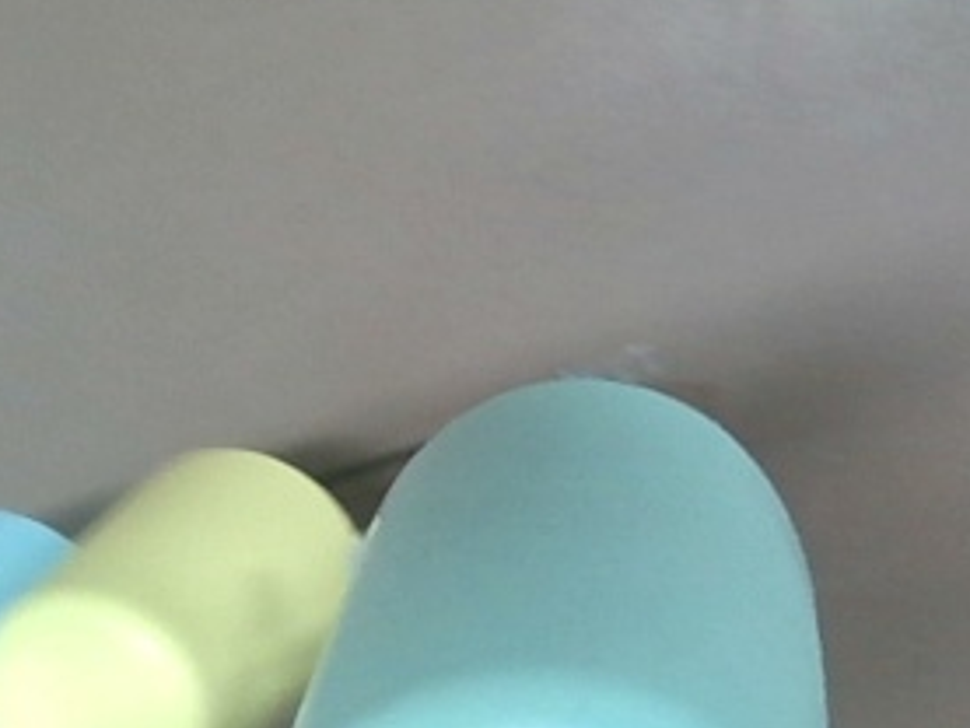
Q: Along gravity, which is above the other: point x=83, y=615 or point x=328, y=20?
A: point x=83, y=615
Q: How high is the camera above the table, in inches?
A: 17.2 inches
